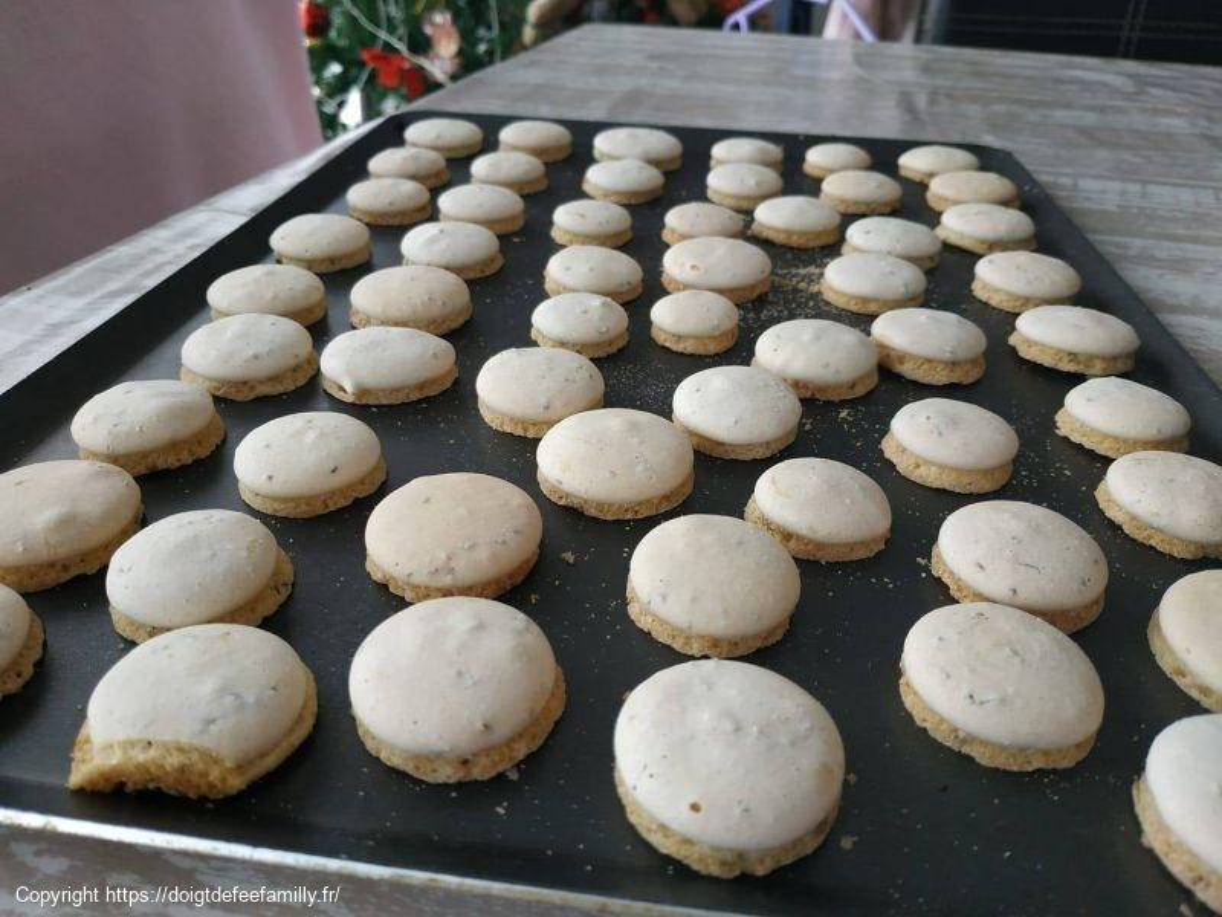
In camera coordinates, the pale biscuit seen at (455, 690) has a depth of 233 mm.
In the real world, the longest dimension of the golden biscuit base seen at (181, 760) is about 42 mm.
The span of the flecked biscuit top seen at (730, 754) from edge to edge is 40 mm.
Relative to the camera, the flecked biscuit top seen at (730, 754) sits at a depth of 222 mm.
Width-wise, the pale biscuit seen at (455, 690) comes in at 39 mm.
